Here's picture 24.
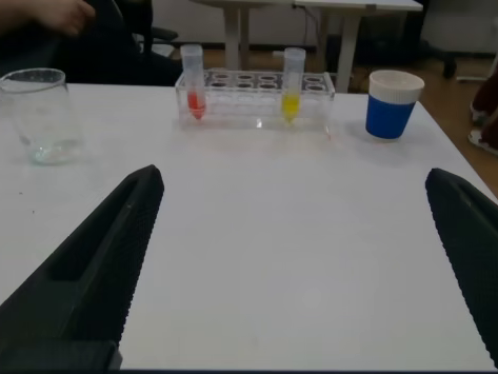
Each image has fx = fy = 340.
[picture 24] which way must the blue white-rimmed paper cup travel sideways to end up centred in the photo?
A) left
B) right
A
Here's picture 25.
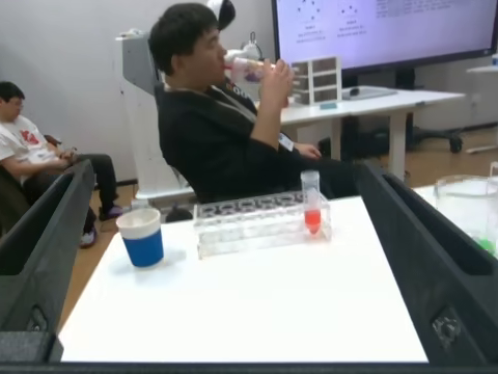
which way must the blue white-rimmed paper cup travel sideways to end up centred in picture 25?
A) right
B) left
A
